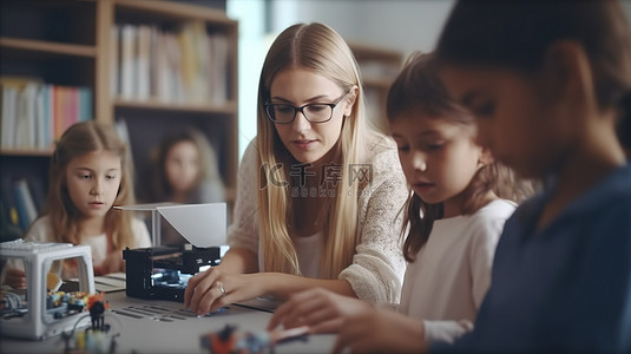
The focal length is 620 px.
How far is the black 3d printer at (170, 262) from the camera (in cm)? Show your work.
Endpoints: (122, 252), (225, 252)
Actual size: about 21.0 cm
Size in pixels = 225 - 122 = 103 px
Distance = focal length * actual size / size in pixels = 620 * 21.0 / 103 = 126.4 cm
